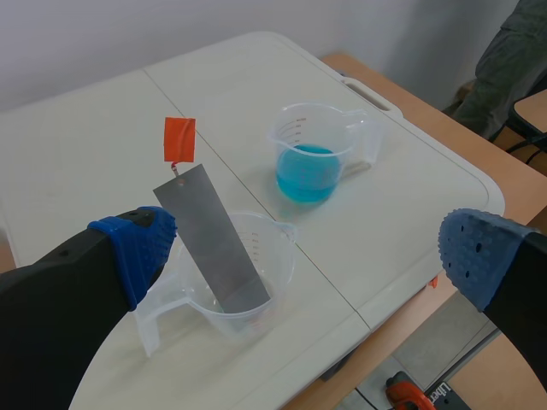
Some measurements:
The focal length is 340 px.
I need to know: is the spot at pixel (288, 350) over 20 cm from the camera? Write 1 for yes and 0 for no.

1

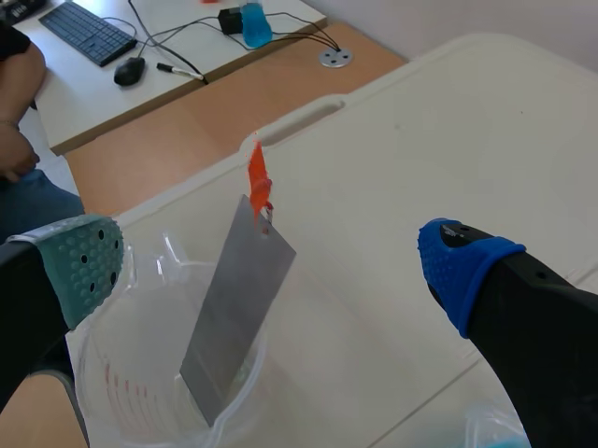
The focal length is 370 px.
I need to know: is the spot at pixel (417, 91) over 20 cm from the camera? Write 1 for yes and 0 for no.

1

